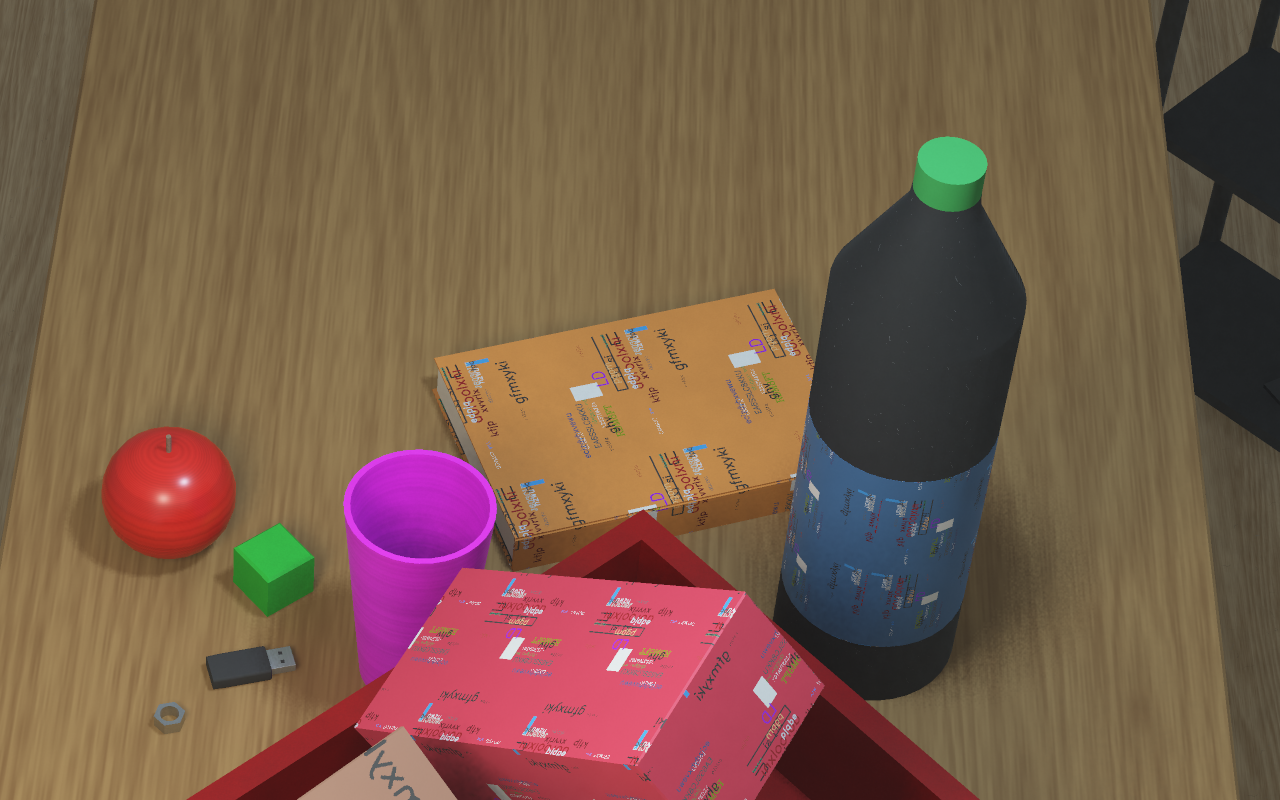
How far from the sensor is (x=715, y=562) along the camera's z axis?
1.923 metres

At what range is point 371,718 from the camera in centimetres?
170.7

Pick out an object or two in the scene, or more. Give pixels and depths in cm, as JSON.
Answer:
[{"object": "box", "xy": [595, 690], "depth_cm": 162.4}, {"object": "nut", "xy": [172, 711], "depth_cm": 182.8}]

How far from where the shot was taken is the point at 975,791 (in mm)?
1838

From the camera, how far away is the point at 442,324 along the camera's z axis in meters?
2.020

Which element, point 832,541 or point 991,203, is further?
point 991,203

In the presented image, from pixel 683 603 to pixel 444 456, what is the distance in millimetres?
211

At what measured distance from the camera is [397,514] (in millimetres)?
1824

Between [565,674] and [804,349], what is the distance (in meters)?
0.395

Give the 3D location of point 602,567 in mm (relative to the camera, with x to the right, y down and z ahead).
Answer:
(-17, 78, 1818)

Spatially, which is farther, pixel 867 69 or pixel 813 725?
pixel 867 69

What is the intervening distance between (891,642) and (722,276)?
293mm

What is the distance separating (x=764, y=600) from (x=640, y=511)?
3.99 inches

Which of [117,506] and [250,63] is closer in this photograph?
[117,506]

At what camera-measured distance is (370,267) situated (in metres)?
2.044

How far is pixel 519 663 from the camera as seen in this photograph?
1.670m

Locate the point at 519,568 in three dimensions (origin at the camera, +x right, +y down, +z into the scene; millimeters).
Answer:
(-59, 82, 1908)

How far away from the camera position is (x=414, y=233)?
6.772ft
